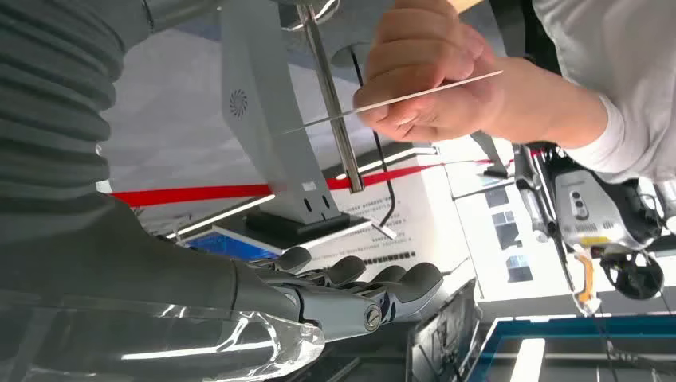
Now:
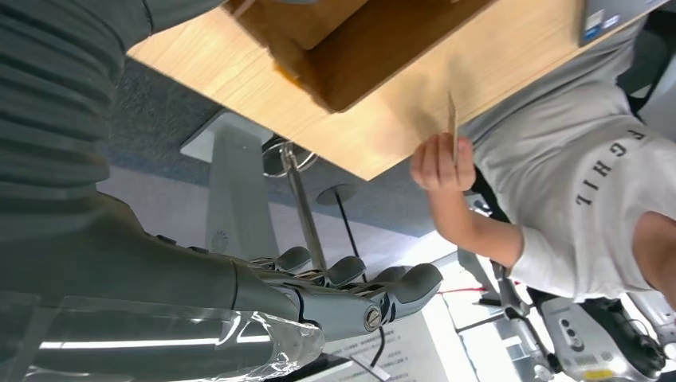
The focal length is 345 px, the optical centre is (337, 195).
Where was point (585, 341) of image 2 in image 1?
[591, 211]
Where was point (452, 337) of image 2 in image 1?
[448, 204]
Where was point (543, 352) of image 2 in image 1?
[544, 220]
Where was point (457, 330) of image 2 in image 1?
[453, 198]
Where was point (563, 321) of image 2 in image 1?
[575, 193]
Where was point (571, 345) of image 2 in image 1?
[575, 215]
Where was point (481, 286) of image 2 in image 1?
[486, 159]
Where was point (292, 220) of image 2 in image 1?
[308, 81]
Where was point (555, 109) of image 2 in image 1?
out of view
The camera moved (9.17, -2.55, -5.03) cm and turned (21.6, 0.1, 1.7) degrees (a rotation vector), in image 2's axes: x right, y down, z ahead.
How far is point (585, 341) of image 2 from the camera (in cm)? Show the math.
Match in image 1: (591, 211)
Lens distortion: small
Without the rotation = (591, 211) rotated by (-21.6, -0.1, -1.7) degrees = (616, 342)
Parallax in x = 616 − 585 = 31 px
Pixels from centre = 616 − 337 = 279 px
Depth = (focal length × move right − pixels from centre × move ahead) ÷ parallax = (345 × 9.17 − 279 × (-5.03)) ÷ 31 = (3163.65 − (-1403.37)) ÷ 31 = 4567.02 ÷ 31 = 147.3 cm
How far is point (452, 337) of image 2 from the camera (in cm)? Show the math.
Match in image 1: (448, 204)
Lens distortion: small
Without the rotation = (448, 204) rotated by (-21.6, -0.1, -1.7) degrees = (459, 338)
Parallax in x = 459 − 452 = 7 px, too small to triangulate
Estimated depth ≈ 560.1 cm
